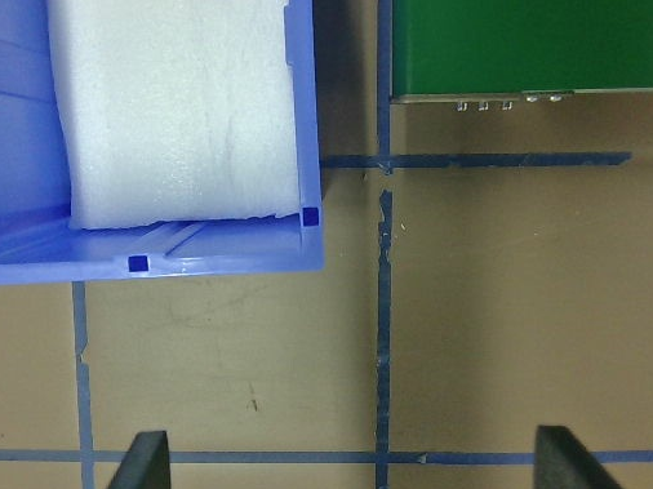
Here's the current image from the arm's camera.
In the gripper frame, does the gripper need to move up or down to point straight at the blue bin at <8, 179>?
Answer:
Up
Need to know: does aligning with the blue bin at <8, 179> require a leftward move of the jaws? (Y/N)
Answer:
Y
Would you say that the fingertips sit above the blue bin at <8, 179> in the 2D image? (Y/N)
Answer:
N
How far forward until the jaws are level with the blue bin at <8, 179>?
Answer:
Around 20.5 cm
